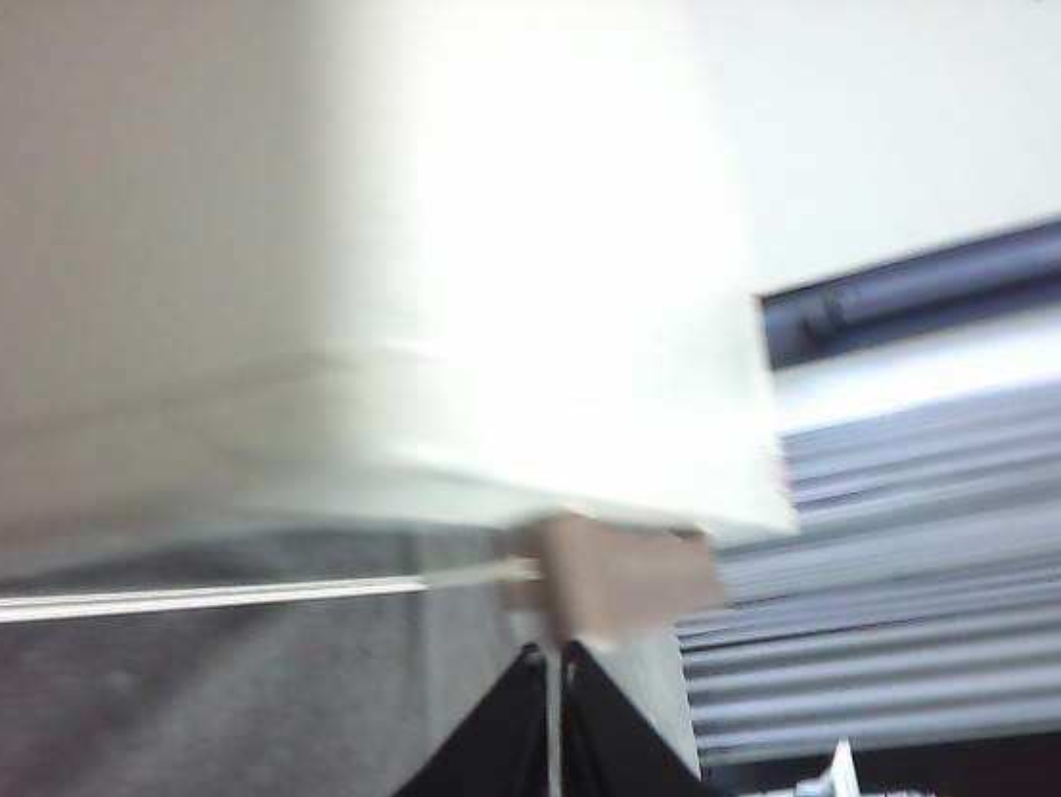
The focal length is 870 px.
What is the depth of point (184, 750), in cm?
31.6
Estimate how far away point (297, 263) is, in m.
0.11
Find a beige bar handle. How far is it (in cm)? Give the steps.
Pixel: (617, 575)
Endpoints: (616, 523), (639, 634)
Size in the image = sqrt((639 - 616)**2 + (634 - 523)**2) = 113 px
Physical size ~ 2.5 cm
Distance from the camera = focal length * physical size / size in the image = 870 * 2.5 / 113 = 19.2 cm
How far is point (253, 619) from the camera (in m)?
0.36
